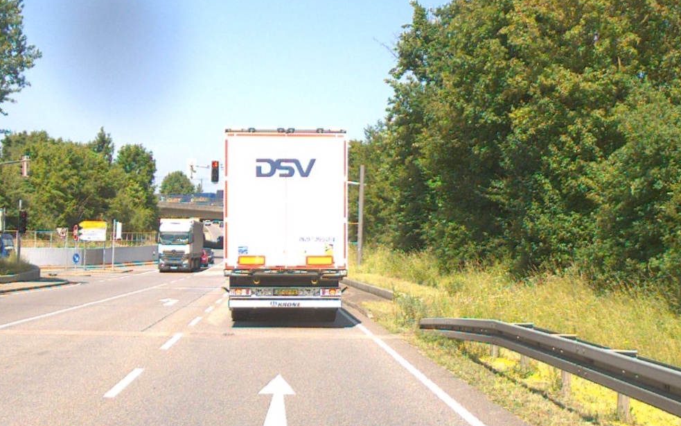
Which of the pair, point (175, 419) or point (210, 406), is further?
point (210, 406)

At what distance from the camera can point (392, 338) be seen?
2027cm

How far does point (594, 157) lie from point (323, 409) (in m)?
18.2

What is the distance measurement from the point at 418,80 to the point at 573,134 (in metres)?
25.1

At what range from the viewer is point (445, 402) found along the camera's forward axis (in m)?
11.6

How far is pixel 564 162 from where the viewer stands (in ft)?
91.7

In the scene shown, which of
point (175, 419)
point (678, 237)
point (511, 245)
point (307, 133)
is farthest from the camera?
point (511, 245)

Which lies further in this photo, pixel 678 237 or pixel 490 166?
pixel 490 166

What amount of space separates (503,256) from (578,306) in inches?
637

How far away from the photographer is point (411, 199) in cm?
5250

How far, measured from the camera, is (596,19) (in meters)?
27.5

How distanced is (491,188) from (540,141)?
510 centimetres

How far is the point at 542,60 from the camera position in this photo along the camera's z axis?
29516 mm

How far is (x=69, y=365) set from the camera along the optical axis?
14.7 meters

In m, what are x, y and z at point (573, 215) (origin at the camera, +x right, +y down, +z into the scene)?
(5.67, 0.07, 27.41)

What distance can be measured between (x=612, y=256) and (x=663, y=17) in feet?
29.0

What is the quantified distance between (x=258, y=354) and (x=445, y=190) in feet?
92.8

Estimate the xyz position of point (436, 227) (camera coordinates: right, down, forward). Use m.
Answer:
(3.68, 0.54, 43.15)

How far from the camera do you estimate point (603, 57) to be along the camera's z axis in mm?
27957

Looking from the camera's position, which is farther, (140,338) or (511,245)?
(511,245)

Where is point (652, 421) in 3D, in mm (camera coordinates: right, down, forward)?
(2831, 1799, 10155)

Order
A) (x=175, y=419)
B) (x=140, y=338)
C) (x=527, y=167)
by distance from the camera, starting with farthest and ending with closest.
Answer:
(x=527, y=167), (x=140, y=338), (x=175, y=419)

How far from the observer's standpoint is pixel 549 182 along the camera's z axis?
29217 millimetres
